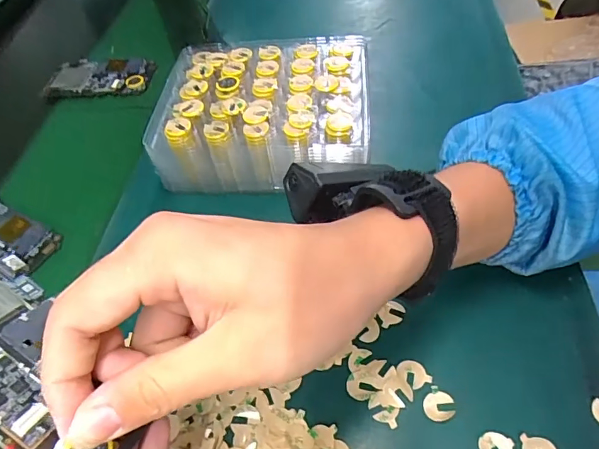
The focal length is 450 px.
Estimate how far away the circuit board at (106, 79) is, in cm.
51.7
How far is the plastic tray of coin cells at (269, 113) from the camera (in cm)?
39.6
